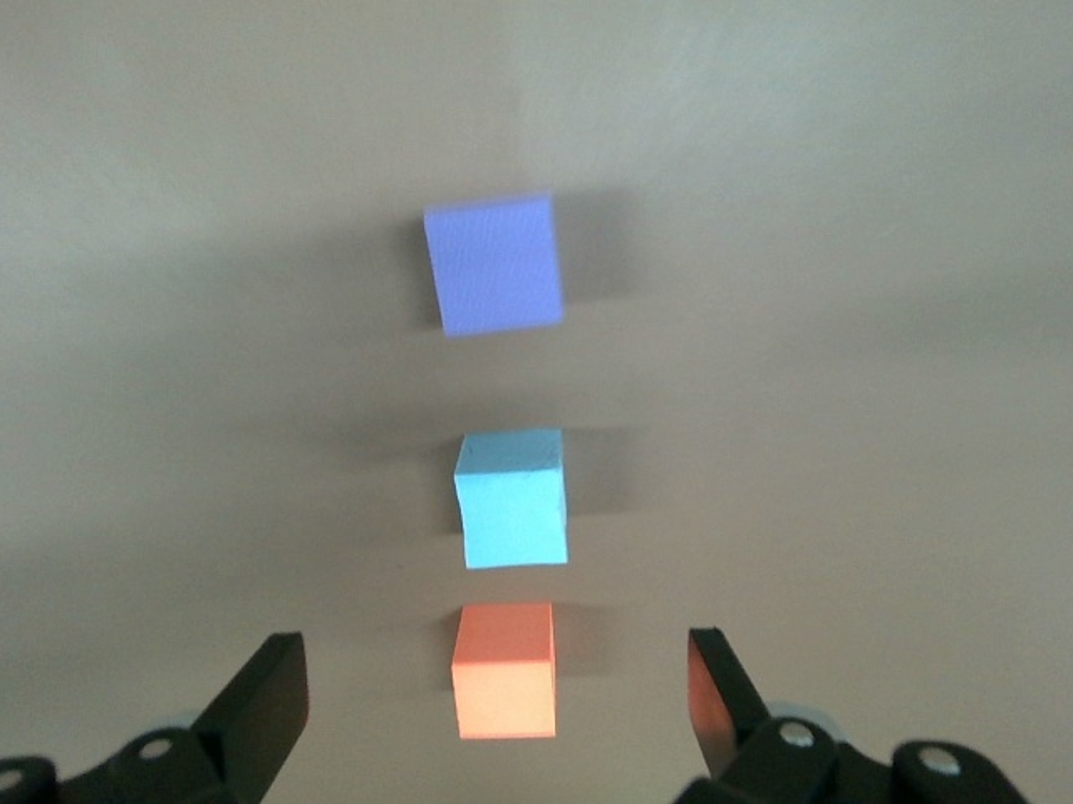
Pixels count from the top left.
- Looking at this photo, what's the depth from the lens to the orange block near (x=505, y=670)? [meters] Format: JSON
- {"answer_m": 0.397}
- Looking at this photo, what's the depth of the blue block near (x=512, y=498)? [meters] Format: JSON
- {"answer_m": 0.346}
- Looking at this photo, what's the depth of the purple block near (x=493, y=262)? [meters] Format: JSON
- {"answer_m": 0.301}
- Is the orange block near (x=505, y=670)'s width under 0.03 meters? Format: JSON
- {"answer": false}
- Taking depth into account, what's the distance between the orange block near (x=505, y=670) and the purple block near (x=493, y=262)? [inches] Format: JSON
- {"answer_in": 9.8}
